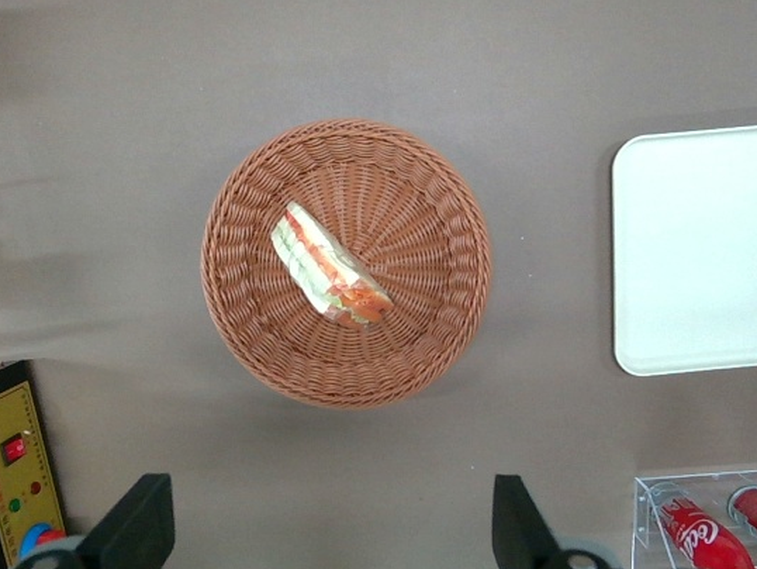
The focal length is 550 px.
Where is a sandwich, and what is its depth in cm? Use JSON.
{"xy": [331, 262], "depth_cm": 49.7}
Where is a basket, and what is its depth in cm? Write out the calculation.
Position in the image: (244, 321)
Opposite edges: (200, 264), (490, 264)
Size in pixels = 490 - 200 = 290 px
Actual size ≈ 29.2 cm
Distance = focal length × actual size / size in pixels = 550 × 29.2 / 290 = 55.4 cm
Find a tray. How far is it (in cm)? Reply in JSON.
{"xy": [726, 245], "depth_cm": 60.0}
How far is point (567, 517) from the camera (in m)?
0.661
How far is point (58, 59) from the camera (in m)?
0.567
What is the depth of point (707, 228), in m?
0.597
